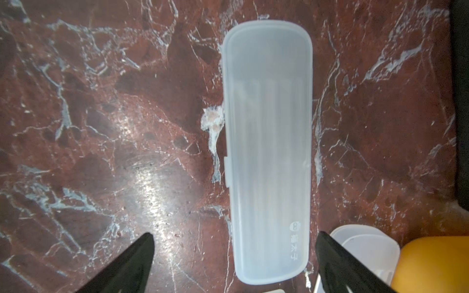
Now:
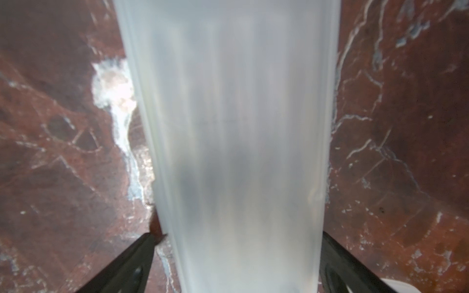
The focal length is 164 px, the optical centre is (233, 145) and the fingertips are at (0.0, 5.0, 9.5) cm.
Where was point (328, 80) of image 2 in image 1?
[309, 111]
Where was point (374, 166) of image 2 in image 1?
[343, 154]
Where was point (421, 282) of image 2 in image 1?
[382, 227]
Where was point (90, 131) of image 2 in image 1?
[196, 143]
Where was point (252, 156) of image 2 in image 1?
[274, 147]
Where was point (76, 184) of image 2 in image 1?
[183, 174]
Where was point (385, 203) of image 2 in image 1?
[352, 175]
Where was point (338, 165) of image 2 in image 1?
[325, 155]
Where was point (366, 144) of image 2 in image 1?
[337, 142]
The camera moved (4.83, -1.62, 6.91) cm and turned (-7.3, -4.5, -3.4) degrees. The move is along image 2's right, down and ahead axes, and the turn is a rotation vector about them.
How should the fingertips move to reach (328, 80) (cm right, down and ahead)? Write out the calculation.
Same point in image 1: (309, 111)
Lens distortion: small, but non-square pixels can throw off triangulation
Depth ≈ 7.7 cm
Right of the camera ≈ 4.4 cm
Down from the camera ≈ -2.9 cm
Offset = (right, down, depth) - fingertips = (4.4, -2.9, 7.7) - (0.0, 5.0, 9.5) = (4.4, -7.9, -1.8) cm
If I closed now, would that point be between the fingertips? no
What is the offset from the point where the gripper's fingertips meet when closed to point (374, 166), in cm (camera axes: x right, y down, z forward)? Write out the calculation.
Same point in image 1: (343, 154)
Lens distortion: small
Corrected for the turn = (343, 154) rotated by (7.3, 4.5, 3.4) degrees = (362, 140)
Disparity in y = 140 - 166 = -26 px
Pixels from centre = 140 - 145 = -5 px
Depth = (focal length × move down - pixels from centre × move ahead) / disparity = (164 × (-1.62) - (-5) × 6.91) / (-26) = (-265.68 - (-34.55)) / (-26) = -231.13 / (-26) = 8.9 cm
Right of the camera = (x - centre x) × depth / focal length = (374 - 233) × 8.9 / 164 = 7.7 cm
Down from the camera = (y - centre y) × depth / focal length = (166 - 145) × 8.9 / 164 = 1.1 cm
Offset = (right, down, depth) - fingertips = (7.7, 1.1, 8.9) - (0.0, 5.0, 9.5) = (7.7, -3.9, -0.6) cm
If I closed now, would that point be between the fingertips? no
